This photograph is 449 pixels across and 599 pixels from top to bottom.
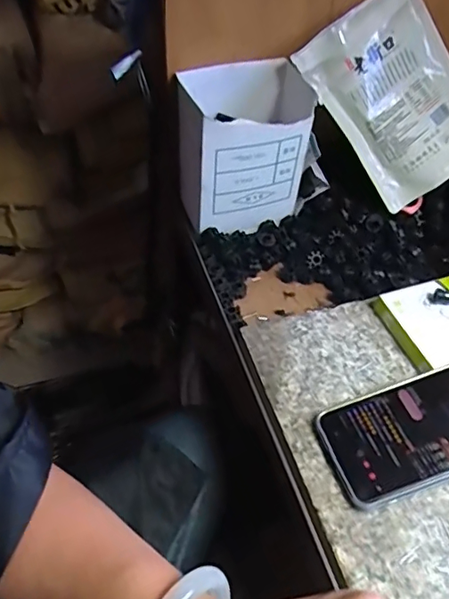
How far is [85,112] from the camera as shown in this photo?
36.78 inches

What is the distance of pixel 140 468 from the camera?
1.645 ft

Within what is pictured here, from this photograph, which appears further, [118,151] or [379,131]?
[118,151]

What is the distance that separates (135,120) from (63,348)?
0.656 meters

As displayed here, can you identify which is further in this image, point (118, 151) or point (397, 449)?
point (118, 151)

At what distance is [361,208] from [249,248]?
0.140 metres

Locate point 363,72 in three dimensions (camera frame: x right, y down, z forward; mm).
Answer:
(141, -231, 513)

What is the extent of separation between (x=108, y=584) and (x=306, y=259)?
38.8cm

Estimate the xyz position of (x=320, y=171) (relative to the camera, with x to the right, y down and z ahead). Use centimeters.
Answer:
(10.5, -14.1, 55.5)

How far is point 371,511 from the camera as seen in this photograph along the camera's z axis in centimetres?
36.3

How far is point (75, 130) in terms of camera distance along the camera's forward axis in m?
0.989

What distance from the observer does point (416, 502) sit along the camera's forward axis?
0.369m

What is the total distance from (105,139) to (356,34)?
66.7 cm

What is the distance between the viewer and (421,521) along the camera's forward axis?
361 millimetres

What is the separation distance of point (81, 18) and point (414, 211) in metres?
0.705

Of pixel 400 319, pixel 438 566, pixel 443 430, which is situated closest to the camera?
pixel 438 566

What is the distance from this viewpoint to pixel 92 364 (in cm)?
134.9

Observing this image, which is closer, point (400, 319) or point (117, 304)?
point (400, 319)

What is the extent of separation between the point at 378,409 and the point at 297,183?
267 mm

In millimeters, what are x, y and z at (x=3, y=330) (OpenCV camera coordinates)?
(-599, 84, 1358)

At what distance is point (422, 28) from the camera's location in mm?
517

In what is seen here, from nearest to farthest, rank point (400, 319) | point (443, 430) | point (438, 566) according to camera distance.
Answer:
point (438, 566)
point (443, 430)
point (400, 319)

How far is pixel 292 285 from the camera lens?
53.5 centimetres
